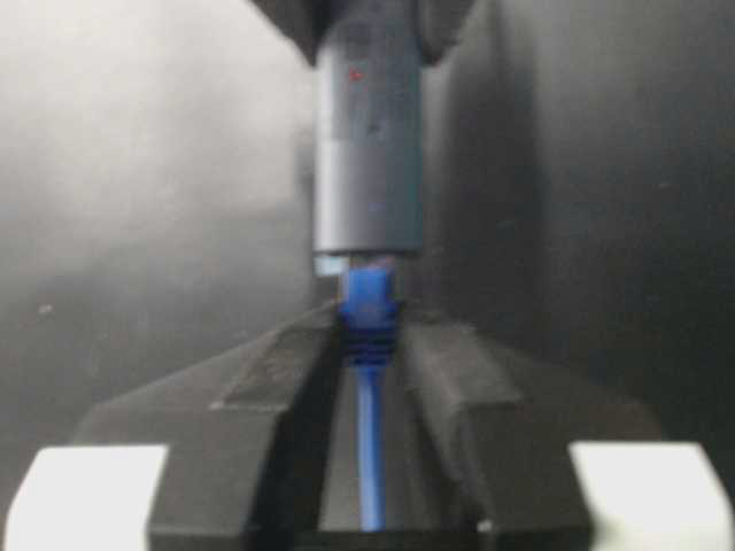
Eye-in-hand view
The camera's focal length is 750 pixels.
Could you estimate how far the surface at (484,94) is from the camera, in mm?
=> 238 millimetres
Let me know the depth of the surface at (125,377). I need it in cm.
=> 23.1 centimetres
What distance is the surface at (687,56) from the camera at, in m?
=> 0.234 metres
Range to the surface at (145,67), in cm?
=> 25.2 centimetres
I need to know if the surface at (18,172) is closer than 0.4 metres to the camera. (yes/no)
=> yes
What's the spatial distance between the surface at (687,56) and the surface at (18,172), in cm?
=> 22.0 centimetres
